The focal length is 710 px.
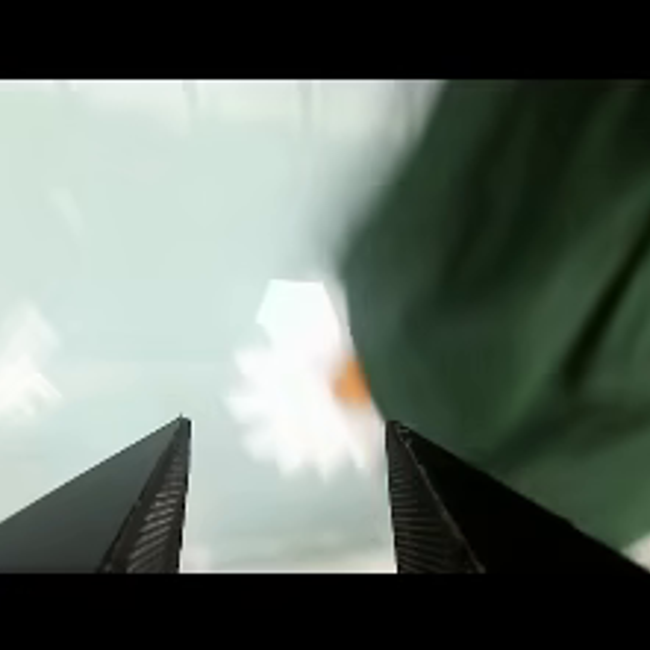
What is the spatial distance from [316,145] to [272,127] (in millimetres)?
16

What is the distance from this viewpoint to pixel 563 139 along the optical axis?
0.809ft

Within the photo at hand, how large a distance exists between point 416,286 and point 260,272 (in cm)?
6.3

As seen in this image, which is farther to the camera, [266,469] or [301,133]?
[266,469]

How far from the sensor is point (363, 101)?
0.220 m

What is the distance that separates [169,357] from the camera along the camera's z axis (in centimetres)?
25.5

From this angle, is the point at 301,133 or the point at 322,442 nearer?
the point at 301,133

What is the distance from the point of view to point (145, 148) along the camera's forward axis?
20.6 cm

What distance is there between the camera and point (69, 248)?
0.217m

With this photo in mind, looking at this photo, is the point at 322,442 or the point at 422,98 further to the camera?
the point at 322,442

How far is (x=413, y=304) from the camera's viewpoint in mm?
275

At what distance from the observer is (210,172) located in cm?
21.7

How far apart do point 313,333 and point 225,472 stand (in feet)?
0.257

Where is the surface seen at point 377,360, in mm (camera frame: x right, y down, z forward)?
(21, 14, 285)

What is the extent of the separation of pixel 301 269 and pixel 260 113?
5.9 centimetres

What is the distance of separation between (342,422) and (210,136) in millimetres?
144

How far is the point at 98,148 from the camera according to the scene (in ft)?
0.662

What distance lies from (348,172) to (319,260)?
0.111ft

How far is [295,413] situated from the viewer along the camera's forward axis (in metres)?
0.294

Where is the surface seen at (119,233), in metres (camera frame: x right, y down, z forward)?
(-0.064, -0.029, 0.219)

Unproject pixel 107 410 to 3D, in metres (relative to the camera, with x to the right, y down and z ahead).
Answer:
(-0.081, 0.032, 0.260)
